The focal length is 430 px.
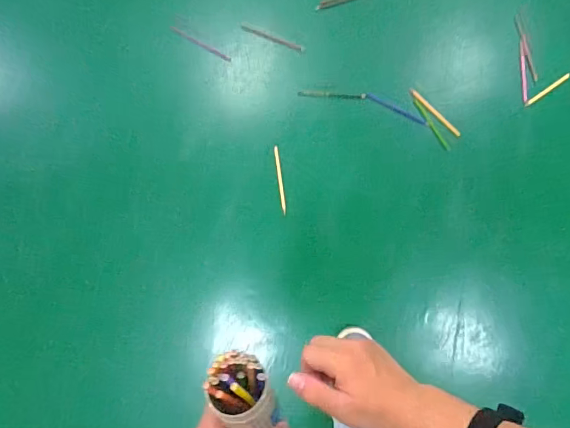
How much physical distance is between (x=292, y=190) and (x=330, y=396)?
701mm

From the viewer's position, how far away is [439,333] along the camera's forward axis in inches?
41.22

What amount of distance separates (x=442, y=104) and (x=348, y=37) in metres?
0.292

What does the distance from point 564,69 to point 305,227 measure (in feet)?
2.399

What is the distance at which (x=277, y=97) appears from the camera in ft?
3.511

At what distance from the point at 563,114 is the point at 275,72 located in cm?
70.8

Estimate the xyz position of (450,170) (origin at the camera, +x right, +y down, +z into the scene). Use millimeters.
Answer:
(413, -109, 1071)

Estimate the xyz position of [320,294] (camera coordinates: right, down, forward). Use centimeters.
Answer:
(8.8, 19.9, 105.5)

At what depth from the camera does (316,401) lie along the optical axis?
1.294 feet

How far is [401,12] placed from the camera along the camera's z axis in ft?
3.507

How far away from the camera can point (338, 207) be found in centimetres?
106.9

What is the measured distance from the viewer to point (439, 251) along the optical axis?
3.462 feet

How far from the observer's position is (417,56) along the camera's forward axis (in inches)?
41.86

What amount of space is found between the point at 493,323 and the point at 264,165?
2.187 ft

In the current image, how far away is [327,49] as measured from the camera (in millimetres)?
1085

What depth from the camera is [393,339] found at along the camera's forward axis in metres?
1.051

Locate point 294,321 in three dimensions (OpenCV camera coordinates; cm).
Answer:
(2.2, 26.1, 103.9)

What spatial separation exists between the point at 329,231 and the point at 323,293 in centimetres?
15.3
